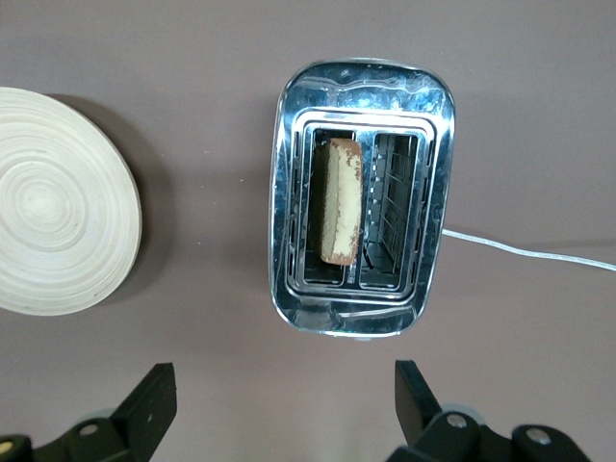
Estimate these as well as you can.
| the toaster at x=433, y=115 lateral side relative to the gripper | right |
| the toast lateral side relative to the gripper | right |
| the toaster approach depth from fingertips (millimetres) | 159 |
| axial distance tip to the toast (millimetres) | 127 |
| Image-frame vertical shift to point the fingers at the toast | up |
